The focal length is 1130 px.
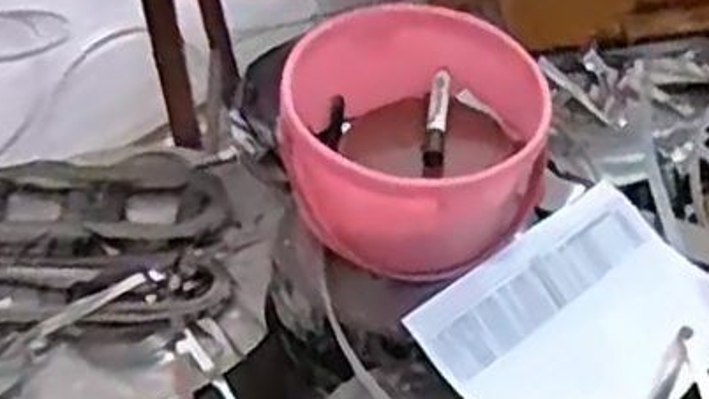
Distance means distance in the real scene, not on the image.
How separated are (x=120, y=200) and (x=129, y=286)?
15.3 centimetres

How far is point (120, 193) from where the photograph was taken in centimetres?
128.9

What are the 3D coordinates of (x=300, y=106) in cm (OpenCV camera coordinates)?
(-4.7, -8.2, 101.7)

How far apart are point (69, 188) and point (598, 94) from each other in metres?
0.59

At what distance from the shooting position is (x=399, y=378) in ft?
3.05

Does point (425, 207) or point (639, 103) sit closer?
point (425, 207)

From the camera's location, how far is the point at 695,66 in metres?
1.17

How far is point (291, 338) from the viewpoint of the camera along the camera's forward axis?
113.2 cm

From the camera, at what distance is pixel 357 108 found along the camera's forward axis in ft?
3.41

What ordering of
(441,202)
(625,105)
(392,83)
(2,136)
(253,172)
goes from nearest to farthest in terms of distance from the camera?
(441,202)
(392,83)
(625,105)
(253,172)
(2,136)

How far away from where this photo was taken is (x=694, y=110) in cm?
112.9

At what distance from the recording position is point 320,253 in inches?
38.92

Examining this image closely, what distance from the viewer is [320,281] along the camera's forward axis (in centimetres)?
99.1

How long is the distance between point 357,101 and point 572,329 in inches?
11.16

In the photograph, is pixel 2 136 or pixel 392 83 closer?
pixel 392 83

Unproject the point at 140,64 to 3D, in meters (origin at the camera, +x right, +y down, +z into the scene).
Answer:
(-0.352, -0.221, 1.911)

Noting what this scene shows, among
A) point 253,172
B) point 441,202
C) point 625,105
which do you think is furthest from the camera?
point 253,172

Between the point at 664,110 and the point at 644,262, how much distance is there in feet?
0.63

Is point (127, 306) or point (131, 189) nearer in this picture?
point (127, 306)

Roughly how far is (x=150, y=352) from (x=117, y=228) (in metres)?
0.18

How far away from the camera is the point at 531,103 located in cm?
104.2

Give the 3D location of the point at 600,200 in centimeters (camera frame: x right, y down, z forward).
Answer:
(23.0, 0.1, 104.4)

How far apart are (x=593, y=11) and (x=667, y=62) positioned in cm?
9.4
